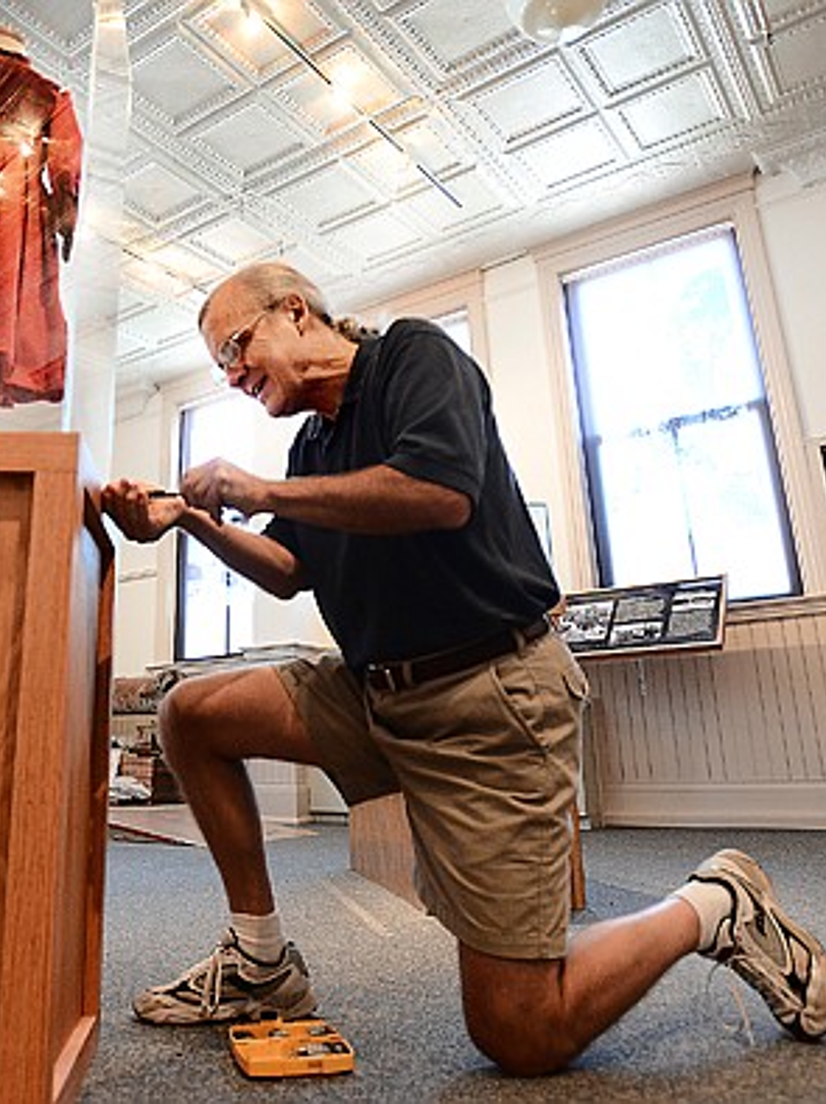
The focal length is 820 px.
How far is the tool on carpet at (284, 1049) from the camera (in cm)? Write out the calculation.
Endpoints: (229, 1053), (352, 1046)
True size ~ 15.8 cm
Size in pixels = sqrt((352 - 229)**2 + (1053 - 1046)**2) = 123 px
Distance = focal length * true size / size in pixels = 820 * 15.8 / 123 = 105.3 cm
